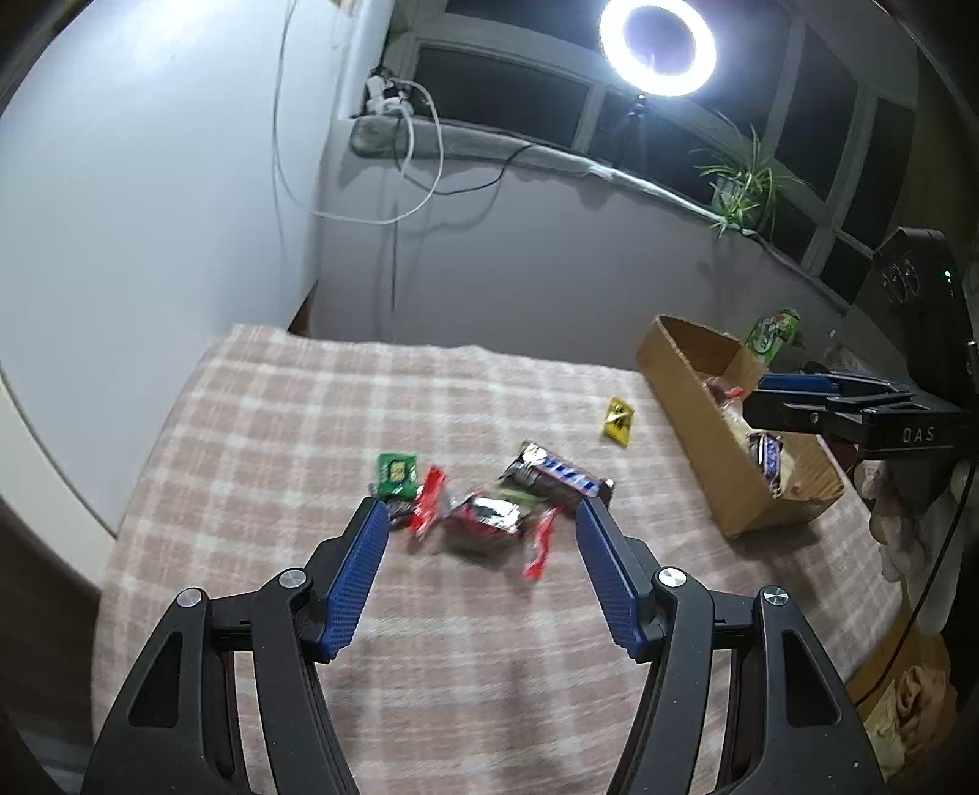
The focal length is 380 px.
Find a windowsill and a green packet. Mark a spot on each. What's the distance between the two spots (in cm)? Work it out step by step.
Windowsill: at (489, 143), depth ≈ 52.2 cm
Green packet: at (396, 474), depth ≈ 22.2 cm
Difference across the image ≈ 48.9 cm
Depth difference = 52.2 - 22.2 = 30.0 cm
Distance = √(difference across the image² + depth difference²) = √(48.9² + 30.0²) = 57.4 cm
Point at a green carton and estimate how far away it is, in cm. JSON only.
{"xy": [774, 333], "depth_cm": 77.2}
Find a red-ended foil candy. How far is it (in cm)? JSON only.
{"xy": [489, 517], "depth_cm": 19.5}
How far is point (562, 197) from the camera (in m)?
0.60
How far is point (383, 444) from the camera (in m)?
0.25
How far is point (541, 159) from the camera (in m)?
0.55
